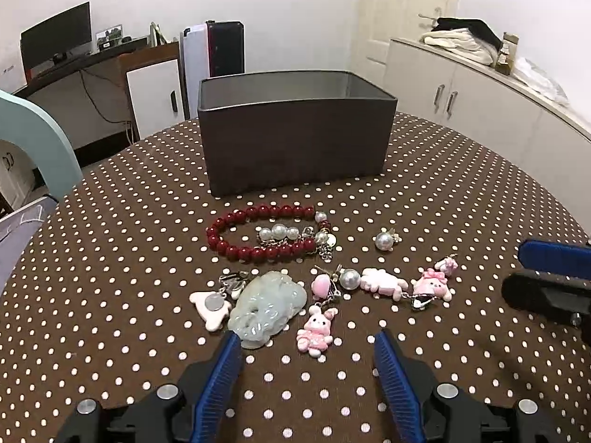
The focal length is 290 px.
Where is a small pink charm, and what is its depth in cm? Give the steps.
Pixel: (315, 337)
Opposite edges: (311, 356), (320, 307)
Apparent span = sqrt((320 - 311)^2 + (356 - 307)^2) = 50 px
Actual span: about 2.4 cm
Depth = focal length * actual span / apparent span = 290 * 2.4 / 50 = 13.9 cm
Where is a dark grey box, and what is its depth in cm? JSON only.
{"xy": [270, 127], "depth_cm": 17.2}
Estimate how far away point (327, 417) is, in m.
0.110
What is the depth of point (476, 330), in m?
0.139
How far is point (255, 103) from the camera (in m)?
0.156
